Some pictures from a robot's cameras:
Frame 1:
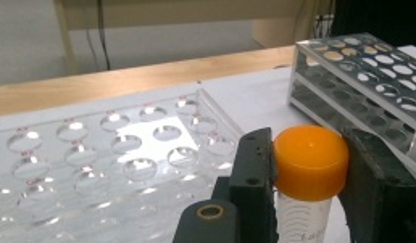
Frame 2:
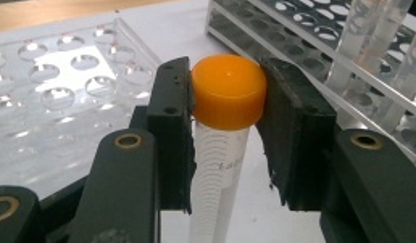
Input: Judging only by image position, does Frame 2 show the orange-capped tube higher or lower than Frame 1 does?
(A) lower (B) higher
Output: B
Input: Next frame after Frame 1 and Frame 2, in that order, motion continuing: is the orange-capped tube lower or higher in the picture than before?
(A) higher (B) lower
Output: A
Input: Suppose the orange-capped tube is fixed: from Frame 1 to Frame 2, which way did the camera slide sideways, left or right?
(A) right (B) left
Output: A
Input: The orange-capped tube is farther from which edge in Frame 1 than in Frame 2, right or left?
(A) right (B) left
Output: B
